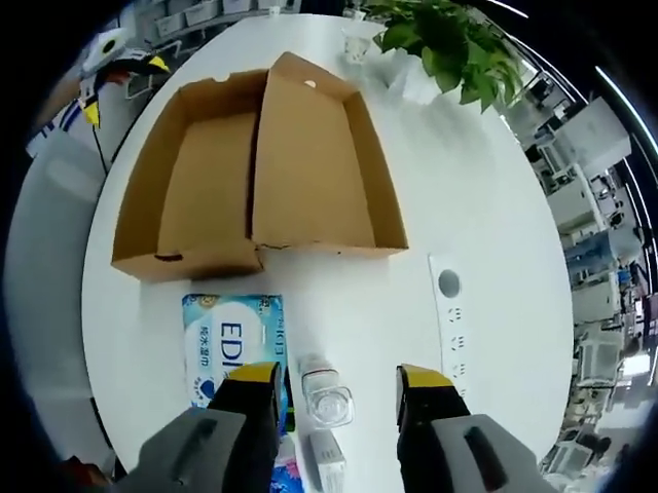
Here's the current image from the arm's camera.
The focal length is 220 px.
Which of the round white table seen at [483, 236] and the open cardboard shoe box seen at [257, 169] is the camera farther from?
the round white table
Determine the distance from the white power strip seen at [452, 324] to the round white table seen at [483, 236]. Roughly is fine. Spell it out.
seventeen centimetres
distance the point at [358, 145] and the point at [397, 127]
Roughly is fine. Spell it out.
thirteen centimetres
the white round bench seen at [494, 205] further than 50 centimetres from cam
no
